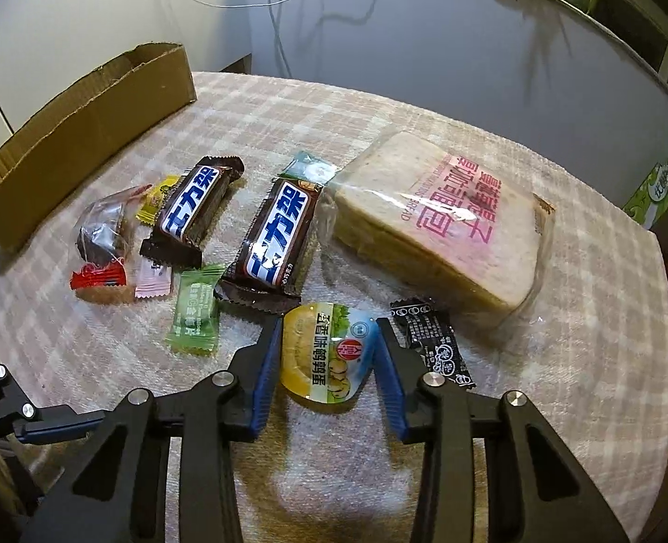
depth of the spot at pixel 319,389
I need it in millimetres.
roughly 107 millimetres
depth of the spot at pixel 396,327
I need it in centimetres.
roughly 13.0 centimetres
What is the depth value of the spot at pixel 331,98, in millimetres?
roughly 225 millimetres
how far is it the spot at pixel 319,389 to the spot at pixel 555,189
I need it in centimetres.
roughly 23.5 centimetres
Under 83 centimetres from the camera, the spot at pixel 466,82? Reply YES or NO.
YES
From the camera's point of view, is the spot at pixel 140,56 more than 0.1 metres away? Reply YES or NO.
YES
